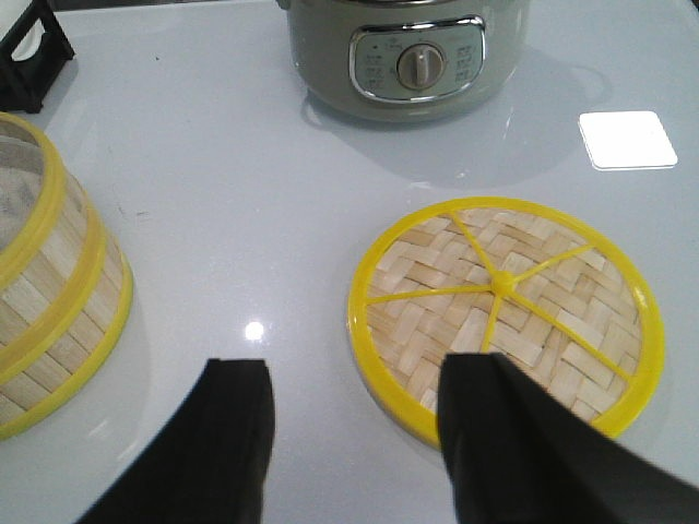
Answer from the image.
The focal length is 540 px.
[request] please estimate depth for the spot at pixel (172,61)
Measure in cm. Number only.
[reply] 67.8
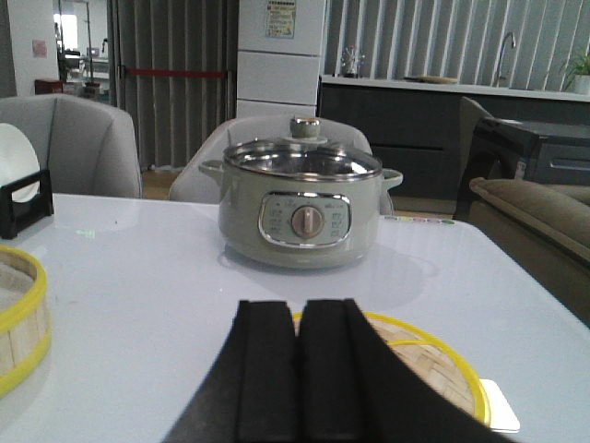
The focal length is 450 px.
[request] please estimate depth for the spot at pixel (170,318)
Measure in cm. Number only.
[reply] 50.9
